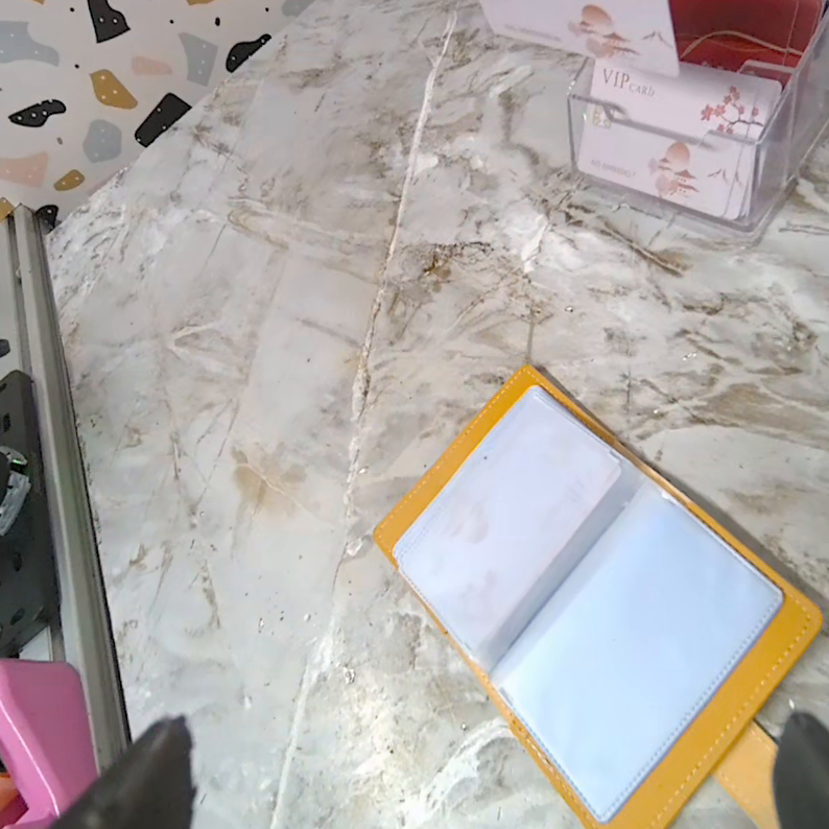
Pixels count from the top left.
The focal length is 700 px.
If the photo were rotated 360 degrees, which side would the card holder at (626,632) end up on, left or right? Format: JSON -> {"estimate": "right"}
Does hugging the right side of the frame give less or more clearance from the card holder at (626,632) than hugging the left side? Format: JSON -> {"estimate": "less"}
